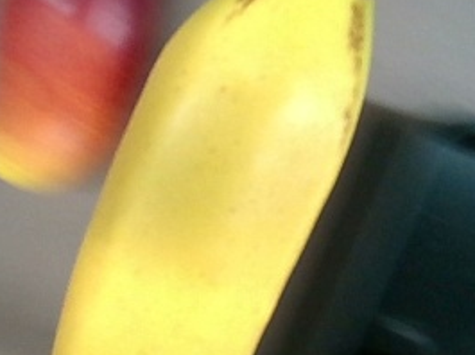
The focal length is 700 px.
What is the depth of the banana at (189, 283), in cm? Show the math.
Real size ~ 3.8 cm
Endpoints: (80, 248), (273, 310)
Size in pixels = sqrt((273 - 80)**2 + (310 - 248)**2) = 203 px
Depth = focal length * real size / size in pixels = 700 * 3.8 / 203 = 13.1 cm
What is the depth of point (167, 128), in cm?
11.8
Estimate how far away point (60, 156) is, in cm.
28.4
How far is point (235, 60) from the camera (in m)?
0.11
